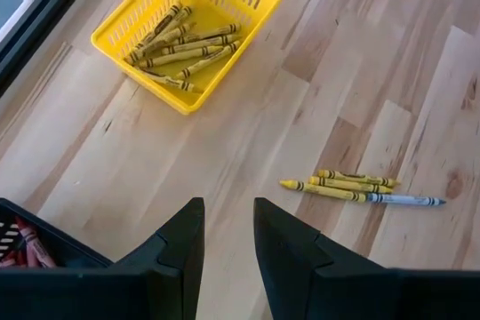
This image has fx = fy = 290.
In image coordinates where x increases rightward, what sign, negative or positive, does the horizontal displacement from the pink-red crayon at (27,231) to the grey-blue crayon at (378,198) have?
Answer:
positive
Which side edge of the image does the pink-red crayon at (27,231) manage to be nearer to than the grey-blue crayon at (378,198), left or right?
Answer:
left
